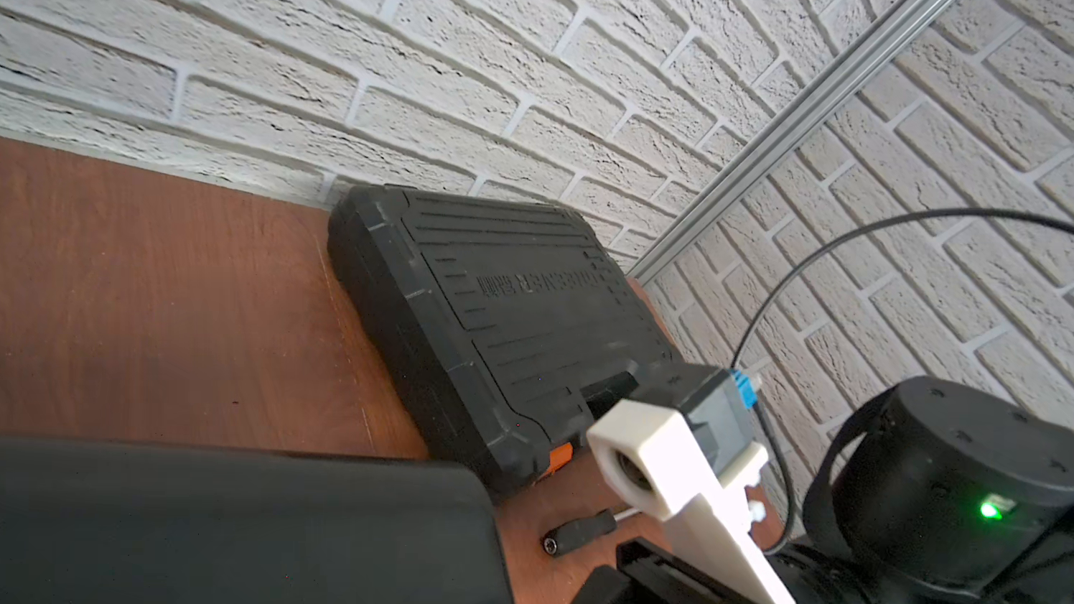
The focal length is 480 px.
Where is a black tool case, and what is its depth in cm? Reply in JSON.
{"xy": [513, 331], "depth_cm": 41.4}
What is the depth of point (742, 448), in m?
0.178
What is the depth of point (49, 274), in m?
0.309
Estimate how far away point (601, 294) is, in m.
0.553
